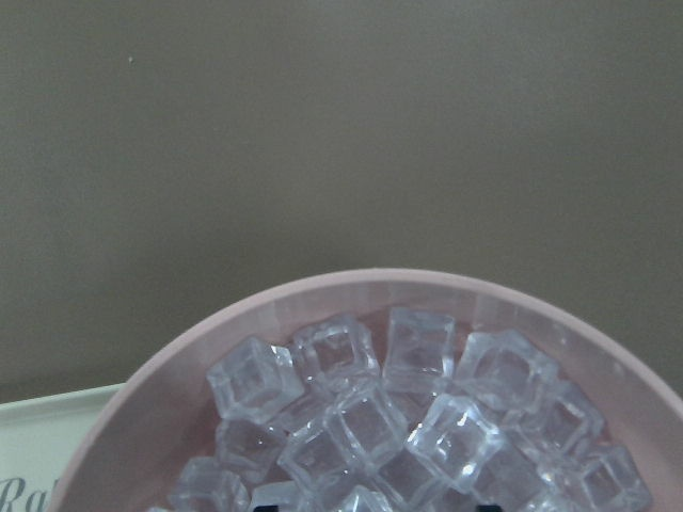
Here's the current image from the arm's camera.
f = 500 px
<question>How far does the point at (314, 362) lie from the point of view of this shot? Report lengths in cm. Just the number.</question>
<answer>17.6</answer>
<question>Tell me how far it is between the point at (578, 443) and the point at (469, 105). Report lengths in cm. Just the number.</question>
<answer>16.2</answer>
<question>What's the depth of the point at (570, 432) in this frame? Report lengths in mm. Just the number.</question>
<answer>164</answer>
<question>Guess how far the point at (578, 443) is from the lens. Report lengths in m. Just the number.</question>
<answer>0.164</answer>
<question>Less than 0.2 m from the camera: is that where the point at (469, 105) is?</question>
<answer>No</answer>
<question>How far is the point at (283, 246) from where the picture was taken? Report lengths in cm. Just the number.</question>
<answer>24.4</answer>
